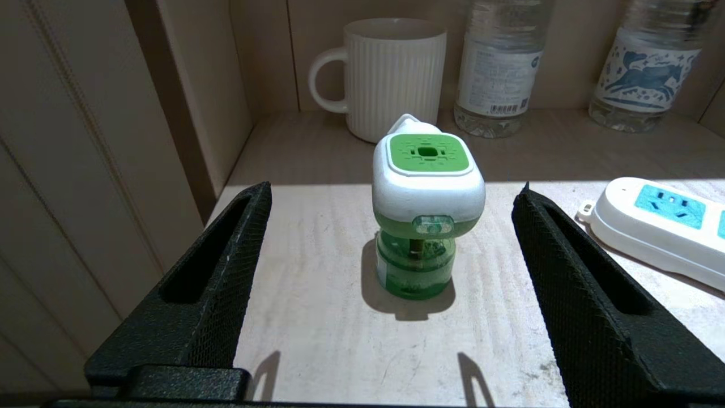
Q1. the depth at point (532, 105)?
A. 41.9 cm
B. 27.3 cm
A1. A

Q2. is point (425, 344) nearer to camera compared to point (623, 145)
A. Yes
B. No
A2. A

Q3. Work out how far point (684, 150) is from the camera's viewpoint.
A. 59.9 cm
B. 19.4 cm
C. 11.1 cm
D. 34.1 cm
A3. D

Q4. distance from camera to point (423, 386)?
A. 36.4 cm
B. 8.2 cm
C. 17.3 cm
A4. C

